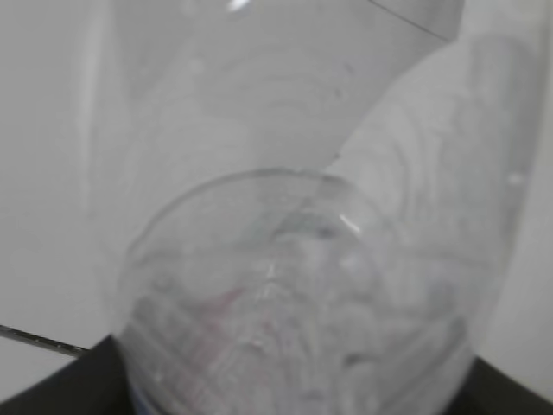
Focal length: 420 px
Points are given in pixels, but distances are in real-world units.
Operator: distance from the spot at column 76, row 118 to the spot at column 66, row 126?
Robot: about 0.009 m
Operator: distance from the spot at column 29, row 223 to the spot at column 6, row 60?
Robot: about 0.105 m
Operator: distance from the spot at column 1, row 353 to the spot at column 535, row 310?
Robot: about 0.316 m
Operator: How far does the camera sit from the spot at column 29, row 223?
Robot: about 0.268 m
